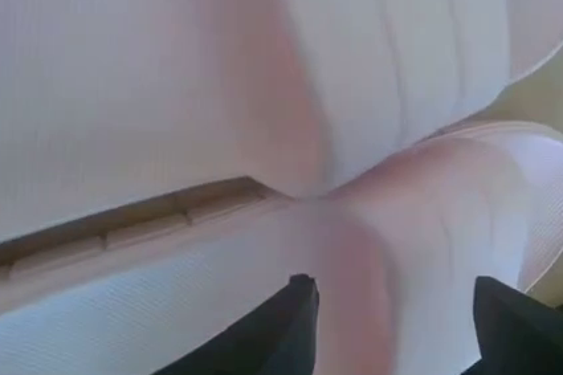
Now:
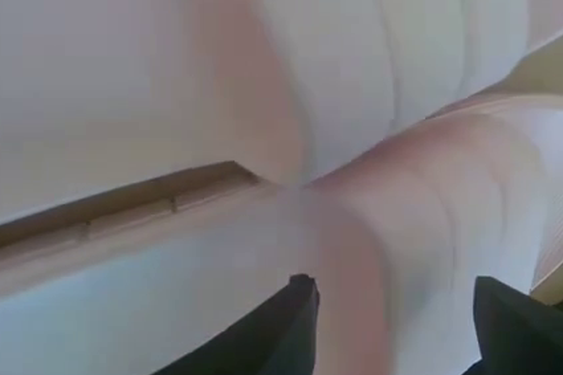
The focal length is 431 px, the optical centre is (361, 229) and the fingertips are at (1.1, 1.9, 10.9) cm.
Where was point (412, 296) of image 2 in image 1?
[412, 299]
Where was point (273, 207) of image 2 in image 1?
[285, 219]
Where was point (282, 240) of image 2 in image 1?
[289, 250]
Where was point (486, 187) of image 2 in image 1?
[476, 201]
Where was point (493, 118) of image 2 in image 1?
[480, 142]
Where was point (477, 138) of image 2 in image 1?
[467, 159]
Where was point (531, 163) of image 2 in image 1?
[515, 180]
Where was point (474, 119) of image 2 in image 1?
[463, 143]
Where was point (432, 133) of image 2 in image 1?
[426, 155]
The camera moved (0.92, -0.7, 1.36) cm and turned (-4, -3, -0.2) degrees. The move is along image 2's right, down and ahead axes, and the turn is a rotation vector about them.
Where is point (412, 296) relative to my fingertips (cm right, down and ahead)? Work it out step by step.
Same point in image 1: (412, 299)
Lens distortion: small
With the camera's turn undone = (412, 299) rotated by (4, 3, 0.2) degrees = (434, 269)
Parallax in y = 269 - 296 = -27 px
Pixels from centre = 269 - 229 = 40 px
Depth = (focal length * move down - pixels from centre * move ahead) / parallax = (431 * (-0.7) - 40 * 1.36) / (-27) = (-301.7 - 54.4) / (-27) = -356.1 / (-27) = 13.2 cm
Right of the camera = (x - centre x) * depth / focal length = (412 - 361) * 13.2 / 431 = 1.6 cm
Down from the camera = (y - centre y) * depth / focal length = (296 - 229) * 13.2 / 431 = 2.1 cm
Offset = (right, down, depth) - fingertips = (1.6, 2.1, 13.2) - (1.1, 1.9, 10.9) = (0.5, 0.2, 2.3) cm
Would the fingertips close on that exact spot? no
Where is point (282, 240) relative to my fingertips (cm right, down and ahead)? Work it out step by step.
Same point in image 1: (289, 250)
Lens distortion: small
With the camera's turn undone = (289, 250) rotated by (4, 3, 0.2) degrees = (312, 220)
Parallax in x = 312 - 282 = 30 px
Pixels from centre = 312 - 361 = -49 px
Depth = (focal length * move right - pixels from centre * move ahead) / parallax = (431 * 0.92 - (-49) * 1.36) / 30 = (396.52 - (-66.64)) / 30 = 463.16 / 30 = 15.4 cm
Right of the camera = (x - centre x) * depth / focal length = (282 - 361) * 15.4 / 431 = -2.8 cm
Down from the camera = (y - centre y) * depth / focal length = (240 - 229) * 15.4 / 431 = 0.4 cm
Offset = (right, down, depth) - fingertips = (-2.8, 0.4, 15.4) - (1.1, 1.9, 10.9) = (-3.9, -1.5, 4.5) cm
Would the fingertips close on that exact spot? no
